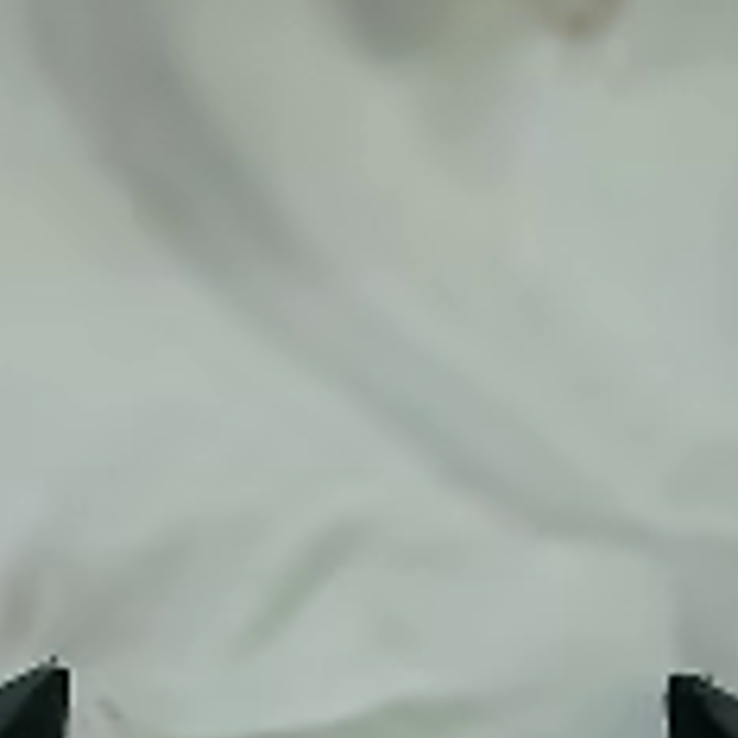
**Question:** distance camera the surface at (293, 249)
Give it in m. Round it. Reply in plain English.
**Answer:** Along the camera's viewing axis, the surface at (293, 249) is 0.22 m out.

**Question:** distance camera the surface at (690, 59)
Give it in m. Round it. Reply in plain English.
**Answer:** Along the camera's viewing axis, the surface at (690, 59) is 0.23 m out.

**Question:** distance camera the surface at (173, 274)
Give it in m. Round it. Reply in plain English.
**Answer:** Along the camera's viewing axis, the surface at (173, 274) is 0.21 m out.

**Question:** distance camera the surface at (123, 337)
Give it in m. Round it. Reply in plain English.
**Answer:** Along the camera's viewing axis, the surface at (123, 337) is 0.21 m out.

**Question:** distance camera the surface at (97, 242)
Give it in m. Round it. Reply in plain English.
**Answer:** Along the camera's viewing axis, the surface at (97, 242) is 0.20 m out.

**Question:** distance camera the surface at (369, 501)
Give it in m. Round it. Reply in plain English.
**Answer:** Along the camera's viewing axis, the surface at (369, 501) is 0.25 m out.

